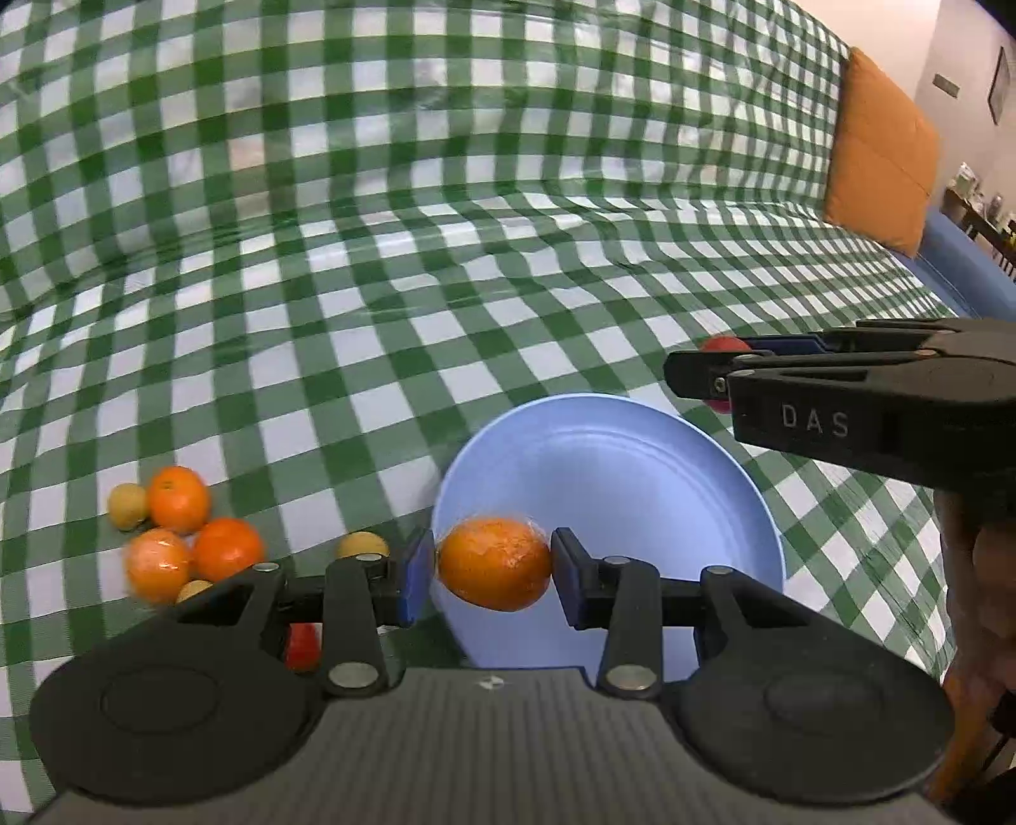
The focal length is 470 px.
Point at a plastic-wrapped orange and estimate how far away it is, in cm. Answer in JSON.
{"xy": [495, 562], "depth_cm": 12.8}
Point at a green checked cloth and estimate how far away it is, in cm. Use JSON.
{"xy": [298, 242], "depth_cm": 38.3}
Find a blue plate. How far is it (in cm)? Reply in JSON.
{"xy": [611, 468], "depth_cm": 28.0}
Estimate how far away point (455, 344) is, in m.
0.333
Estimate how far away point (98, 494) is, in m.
0.214
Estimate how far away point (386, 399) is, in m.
0.294
